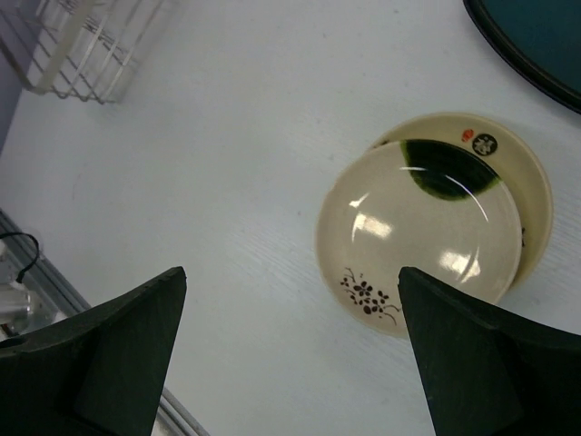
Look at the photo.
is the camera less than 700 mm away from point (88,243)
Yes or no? Yes
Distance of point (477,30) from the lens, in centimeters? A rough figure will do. About 30 cm.
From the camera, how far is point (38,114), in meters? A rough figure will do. Around 0.62 m.
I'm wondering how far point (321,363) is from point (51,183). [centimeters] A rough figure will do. Best guess: 53 cm.
